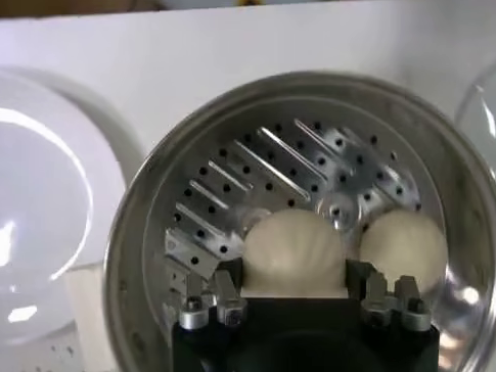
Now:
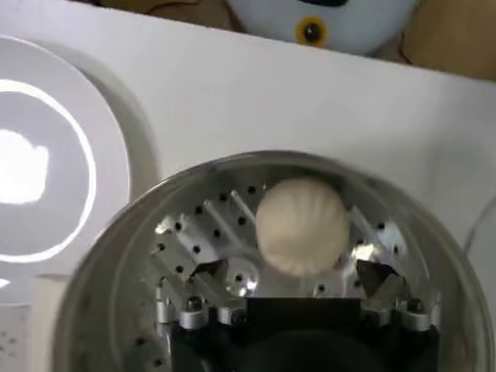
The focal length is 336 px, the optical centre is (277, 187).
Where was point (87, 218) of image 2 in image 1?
[92, 227]
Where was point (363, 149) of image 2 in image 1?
hidden
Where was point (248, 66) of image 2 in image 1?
[205, 39]
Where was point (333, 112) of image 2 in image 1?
[297, 62]
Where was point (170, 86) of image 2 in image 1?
[135, 77]
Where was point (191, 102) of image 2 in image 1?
[161, 88]
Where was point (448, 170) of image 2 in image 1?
[415, 87]
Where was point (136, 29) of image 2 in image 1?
[86, 30]
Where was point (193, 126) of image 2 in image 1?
[169, 110]
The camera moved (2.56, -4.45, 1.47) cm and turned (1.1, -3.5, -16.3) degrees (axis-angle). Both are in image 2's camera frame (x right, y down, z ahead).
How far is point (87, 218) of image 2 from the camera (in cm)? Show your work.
Same point in image 1: (92, 227)
Lens distortion: small
Corrected for the turn = (92, 227) rotated by (-1.1, 3.5, 16.3) degrees = (113, 183)
Shift in y = 183 − 218 = -35 px
Pixels from centre = 183 − 187 = -4 px
Depth = (focal length × move down − pixels from centre × move ahead) / shift = (336 × (-4.45) − (-4) × 1.47) / (-35) = (-1495.2 − (-5.88)) / (-35) = -1489.32 / (-35) = 42.6 cm
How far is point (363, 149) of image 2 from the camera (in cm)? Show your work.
Same point in image 1: hidden, so can't triangulate
Depth by eye ≈ 42.5 cm
